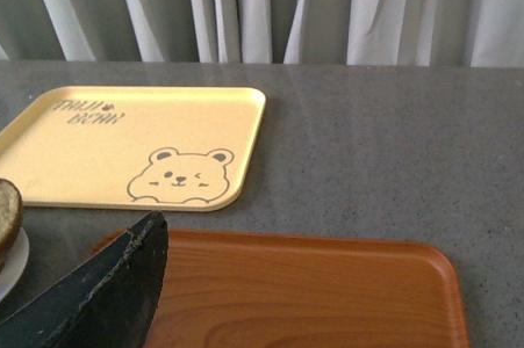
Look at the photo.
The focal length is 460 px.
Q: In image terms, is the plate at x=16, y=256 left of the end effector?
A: Yes
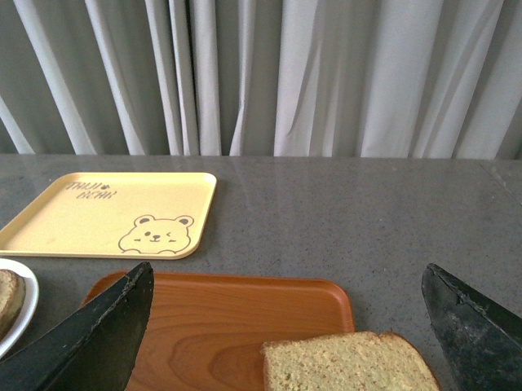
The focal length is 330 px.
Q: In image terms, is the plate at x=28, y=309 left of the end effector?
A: Yes
